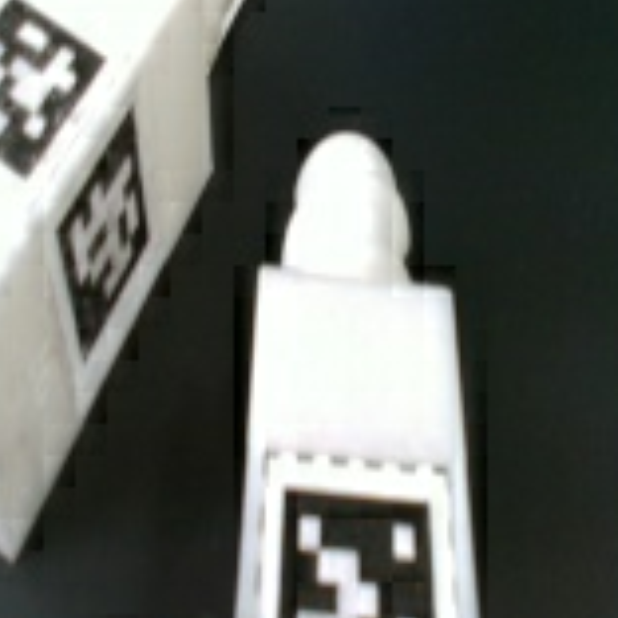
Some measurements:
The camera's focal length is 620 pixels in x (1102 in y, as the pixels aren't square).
Prompt: Where along the depth axis is pixel (398, 243), counting from the camera?
A: 0.114 m
B: 0.228 m
Response: A

Prompt: Need the closer of pixel (612, 259) and pixel (342, 29) to the camera.
A: pixel (612, 259)
B: pixel (342, 29)
Response: A

Prompt: the depth at pixel (382, 211)?
A: 0.205 m
B: 0.376 m
C: 0.687 m
D: 0.112 m
Response: D

Prompt: Estimate the true distance between pixel (314, 164) and pixel (398, 243).
A: 0.032 m
B: 0.018 m
Response: B

